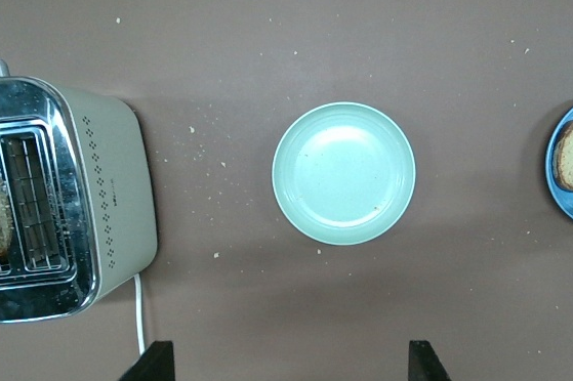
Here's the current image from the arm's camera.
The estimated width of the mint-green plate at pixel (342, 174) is 19.9 centimetres.
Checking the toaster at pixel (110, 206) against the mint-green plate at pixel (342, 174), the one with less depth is the toaster.
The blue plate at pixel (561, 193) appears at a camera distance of 56.7 centimetres.
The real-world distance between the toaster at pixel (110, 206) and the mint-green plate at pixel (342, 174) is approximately 29.9 centimetres.
